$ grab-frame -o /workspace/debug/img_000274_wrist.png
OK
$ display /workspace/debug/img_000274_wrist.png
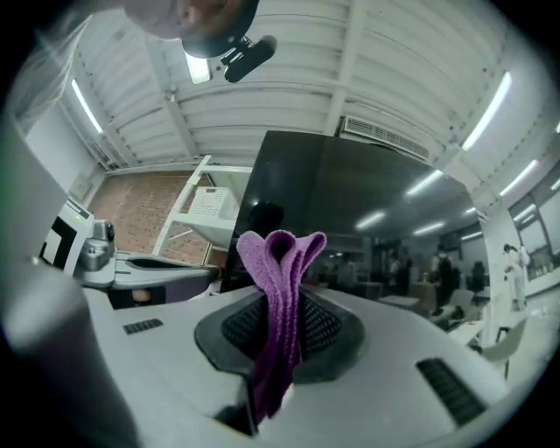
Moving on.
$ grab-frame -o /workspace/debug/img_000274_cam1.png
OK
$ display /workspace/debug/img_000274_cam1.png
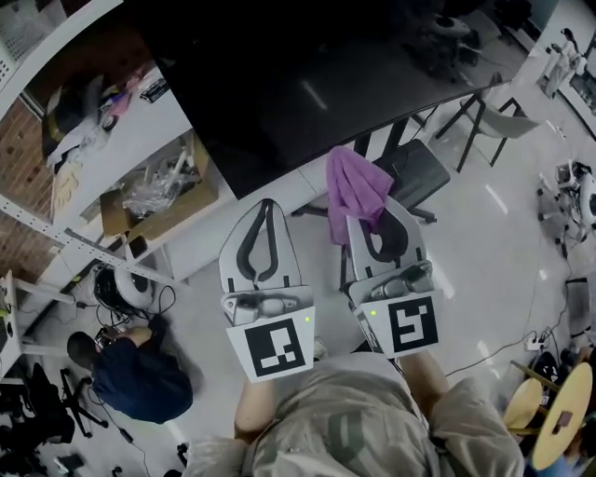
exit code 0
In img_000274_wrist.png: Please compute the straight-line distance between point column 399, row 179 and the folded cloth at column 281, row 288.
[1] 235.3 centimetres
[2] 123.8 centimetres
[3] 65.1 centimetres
[3]
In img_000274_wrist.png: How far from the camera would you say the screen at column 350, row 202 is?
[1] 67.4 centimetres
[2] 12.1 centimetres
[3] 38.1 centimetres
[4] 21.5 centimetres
[3]
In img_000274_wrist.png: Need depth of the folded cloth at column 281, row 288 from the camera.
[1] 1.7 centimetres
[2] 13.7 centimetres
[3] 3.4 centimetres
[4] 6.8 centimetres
[4]
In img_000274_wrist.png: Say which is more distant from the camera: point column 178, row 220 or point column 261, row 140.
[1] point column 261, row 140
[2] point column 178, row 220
[1]
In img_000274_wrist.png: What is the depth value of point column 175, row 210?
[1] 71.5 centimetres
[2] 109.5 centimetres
[1]
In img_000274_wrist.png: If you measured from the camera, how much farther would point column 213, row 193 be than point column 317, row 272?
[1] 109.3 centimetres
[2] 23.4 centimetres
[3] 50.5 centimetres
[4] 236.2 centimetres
[3]
